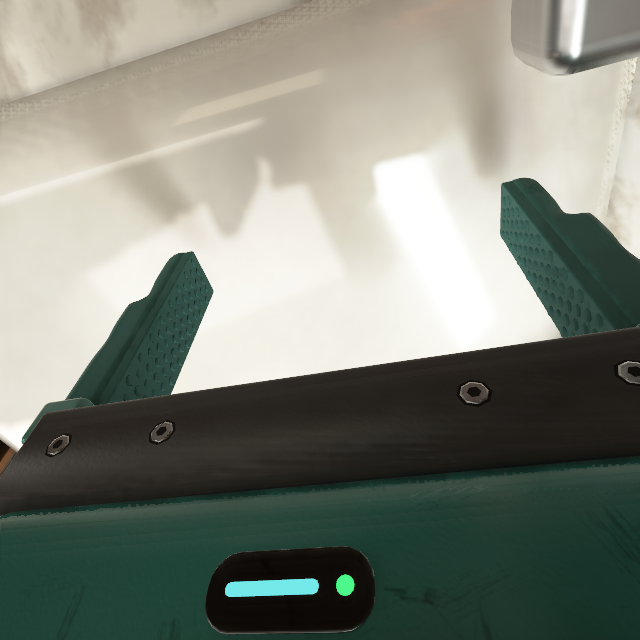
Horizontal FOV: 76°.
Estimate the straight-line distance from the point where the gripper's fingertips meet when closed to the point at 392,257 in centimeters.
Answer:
3.9

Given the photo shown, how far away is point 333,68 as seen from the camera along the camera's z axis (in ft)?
0.45

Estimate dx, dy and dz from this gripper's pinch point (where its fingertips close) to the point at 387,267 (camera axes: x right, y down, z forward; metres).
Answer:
(0.023, 0.005, 0.034)

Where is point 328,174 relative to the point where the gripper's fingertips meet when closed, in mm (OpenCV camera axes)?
(-5, -28, 8)

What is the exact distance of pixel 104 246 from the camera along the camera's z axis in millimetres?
183

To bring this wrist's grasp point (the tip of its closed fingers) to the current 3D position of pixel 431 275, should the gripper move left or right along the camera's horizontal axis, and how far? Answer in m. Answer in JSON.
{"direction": "right", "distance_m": 0.043}

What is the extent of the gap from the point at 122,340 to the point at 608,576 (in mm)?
117

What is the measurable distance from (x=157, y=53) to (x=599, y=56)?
154 mm

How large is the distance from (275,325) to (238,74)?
0.11 meters

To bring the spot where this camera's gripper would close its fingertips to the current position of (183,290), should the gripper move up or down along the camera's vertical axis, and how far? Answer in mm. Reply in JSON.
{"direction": "down", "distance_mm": 18}

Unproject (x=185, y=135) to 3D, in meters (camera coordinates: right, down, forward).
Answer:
(-0.050, -0.069, 0.152)

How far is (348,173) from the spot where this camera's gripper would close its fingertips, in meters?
0.03

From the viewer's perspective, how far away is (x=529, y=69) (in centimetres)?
13.2

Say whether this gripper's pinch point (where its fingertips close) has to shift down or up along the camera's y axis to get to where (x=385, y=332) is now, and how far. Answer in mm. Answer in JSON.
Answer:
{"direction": "down", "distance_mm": 35}

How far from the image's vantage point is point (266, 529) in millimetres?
50

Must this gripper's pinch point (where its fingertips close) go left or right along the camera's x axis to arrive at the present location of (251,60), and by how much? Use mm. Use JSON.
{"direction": "left", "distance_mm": 32}

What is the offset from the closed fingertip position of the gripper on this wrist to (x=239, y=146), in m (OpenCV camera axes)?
(-0.038, -0.037, 0.003)

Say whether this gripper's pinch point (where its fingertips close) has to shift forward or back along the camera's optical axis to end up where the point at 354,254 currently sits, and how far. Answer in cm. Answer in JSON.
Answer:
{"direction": "forward", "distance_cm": 3.0}

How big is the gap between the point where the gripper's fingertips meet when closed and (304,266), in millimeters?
39

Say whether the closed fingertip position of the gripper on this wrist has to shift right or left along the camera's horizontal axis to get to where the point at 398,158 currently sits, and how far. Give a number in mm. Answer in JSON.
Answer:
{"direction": "right", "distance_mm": 22}
